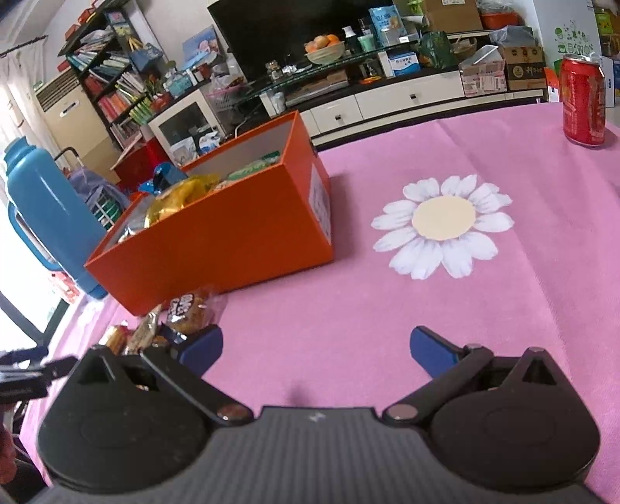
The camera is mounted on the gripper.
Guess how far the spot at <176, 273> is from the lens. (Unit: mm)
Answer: 264 millimeters.
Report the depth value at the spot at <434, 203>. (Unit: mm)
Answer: 261 millimeters.
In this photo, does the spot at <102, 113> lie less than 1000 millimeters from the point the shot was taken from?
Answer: Nope.
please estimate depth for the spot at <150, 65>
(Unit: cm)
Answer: 149.0 centimeters.
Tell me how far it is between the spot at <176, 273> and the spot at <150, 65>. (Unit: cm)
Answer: 219.0 centimeters.
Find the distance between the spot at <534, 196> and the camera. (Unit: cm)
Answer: 21.1 centimeters.
